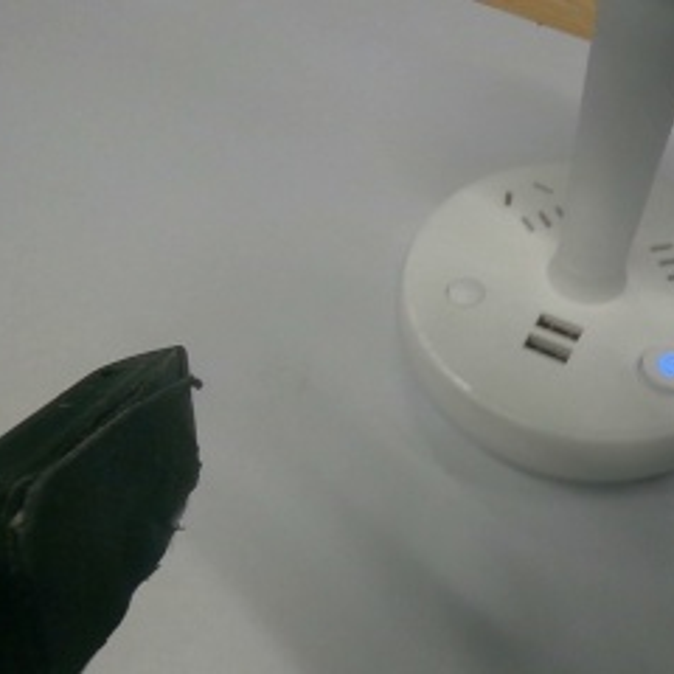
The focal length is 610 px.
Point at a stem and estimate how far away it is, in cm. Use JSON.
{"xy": [630, 127], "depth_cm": 14.0}
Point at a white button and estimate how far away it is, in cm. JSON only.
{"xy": [464, 293], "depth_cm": 18.9}
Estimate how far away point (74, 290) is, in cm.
23.5
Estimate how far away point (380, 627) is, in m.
0.161
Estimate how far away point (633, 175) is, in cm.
15.0
